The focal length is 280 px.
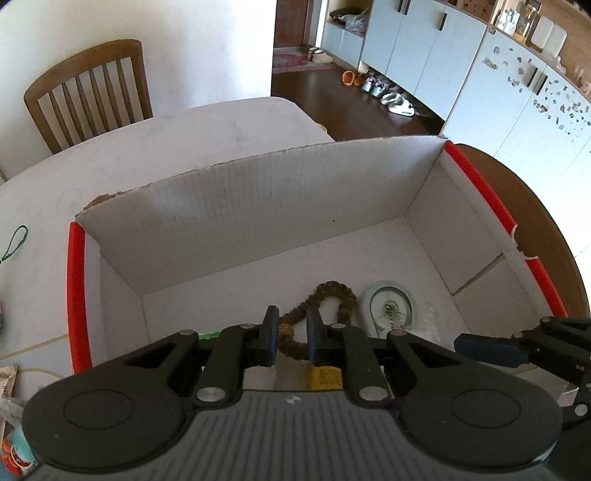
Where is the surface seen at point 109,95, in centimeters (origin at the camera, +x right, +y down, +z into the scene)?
(-65.4, -53.9, 71.8)

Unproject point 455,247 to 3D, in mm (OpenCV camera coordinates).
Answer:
(148, 1, 223)

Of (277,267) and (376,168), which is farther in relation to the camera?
(277,267)

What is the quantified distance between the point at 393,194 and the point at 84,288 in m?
0.249

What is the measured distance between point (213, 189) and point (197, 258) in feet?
0.222

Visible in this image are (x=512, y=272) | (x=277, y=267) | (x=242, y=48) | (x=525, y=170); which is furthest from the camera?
(x=525, y=170)

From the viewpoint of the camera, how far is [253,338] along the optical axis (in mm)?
102

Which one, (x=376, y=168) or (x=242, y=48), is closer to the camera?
(x=376, y=168)

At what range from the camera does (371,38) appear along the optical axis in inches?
68.75

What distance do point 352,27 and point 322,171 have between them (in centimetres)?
256.9

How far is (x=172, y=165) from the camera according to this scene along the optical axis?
301 millimetres

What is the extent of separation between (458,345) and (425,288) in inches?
3.74

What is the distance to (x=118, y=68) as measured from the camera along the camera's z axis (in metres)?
0.657

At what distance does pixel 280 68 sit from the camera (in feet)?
6.825

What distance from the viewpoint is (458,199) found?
8.03 inches

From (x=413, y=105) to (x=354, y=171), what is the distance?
2108mm

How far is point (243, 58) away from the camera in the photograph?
3.066 ft

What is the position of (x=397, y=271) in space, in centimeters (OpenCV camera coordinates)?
(9.9, 2.3, 25.1)

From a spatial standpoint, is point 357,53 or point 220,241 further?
point 357,53

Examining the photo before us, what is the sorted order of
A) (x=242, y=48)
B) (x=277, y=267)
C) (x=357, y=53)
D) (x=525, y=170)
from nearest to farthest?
(x=277, y=267)
(x=242, y=48)
(x=525, y=170)
(x=357, y=53)

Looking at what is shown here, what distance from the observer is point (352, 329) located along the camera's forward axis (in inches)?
3.99

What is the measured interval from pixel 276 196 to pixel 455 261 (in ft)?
0.571

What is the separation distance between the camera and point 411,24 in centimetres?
135.4
